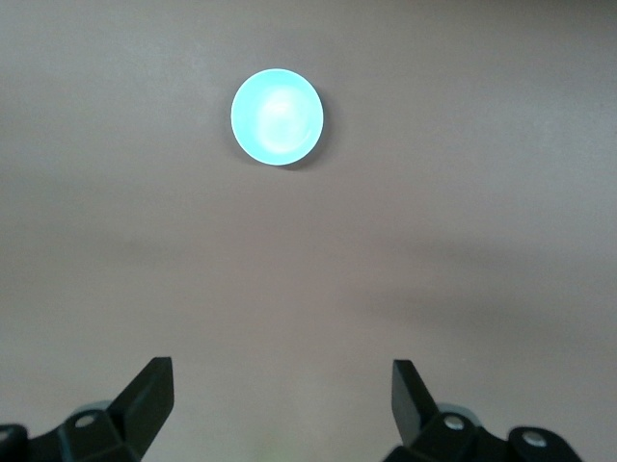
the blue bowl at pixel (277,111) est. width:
0.121m
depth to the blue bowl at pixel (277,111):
0.512m
